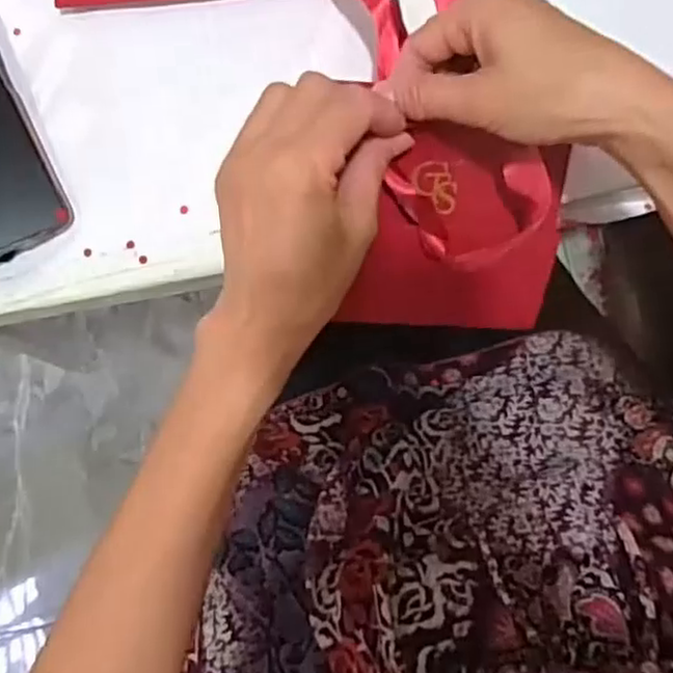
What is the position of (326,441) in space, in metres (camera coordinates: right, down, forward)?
(-0.007, 0.070, 0.506)

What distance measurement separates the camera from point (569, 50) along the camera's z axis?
27.9 cm

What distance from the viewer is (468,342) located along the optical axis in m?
0.597

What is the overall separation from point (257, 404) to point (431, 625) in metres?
0.180

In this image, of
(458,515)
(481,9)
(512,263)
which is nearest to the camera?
(481,9)

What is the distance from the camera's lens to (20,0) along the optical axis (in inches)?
15.59

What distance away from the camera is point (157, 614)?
321 millimetres

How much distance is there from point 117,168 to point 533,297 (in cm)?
24.8

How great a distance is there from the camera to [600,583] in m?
0.417

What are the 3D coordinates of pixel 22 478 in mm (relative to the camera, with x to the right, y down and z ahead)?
(-552, 244, 1297)

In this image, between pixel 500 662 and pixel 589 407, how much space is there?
19.5cm

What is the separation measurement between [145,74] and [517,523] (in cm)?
34.8

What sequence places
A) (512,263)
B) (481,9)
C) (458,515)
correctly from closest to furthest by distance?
(481,9) < (512,263) < (458,515)

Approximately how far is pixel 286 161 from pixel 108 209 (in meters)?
0.163

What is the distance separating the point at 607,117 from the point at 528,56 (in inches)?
1.61

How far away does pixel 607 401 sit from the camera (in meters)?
0.520

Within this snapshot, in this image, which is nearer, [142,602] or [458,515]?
[142,602]

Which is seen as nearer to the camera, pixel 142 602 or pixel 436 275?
pixel 142 602

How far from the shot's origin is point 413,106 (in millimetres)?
323

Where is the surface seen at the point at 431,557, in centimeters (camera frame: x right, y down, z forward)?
(5.7, 13.0, 44.9)

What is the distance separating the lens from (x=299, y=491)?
49.5cm

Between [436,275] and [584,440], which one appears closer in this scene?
[436,275]

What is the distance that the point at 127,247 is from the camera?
0.407 meters
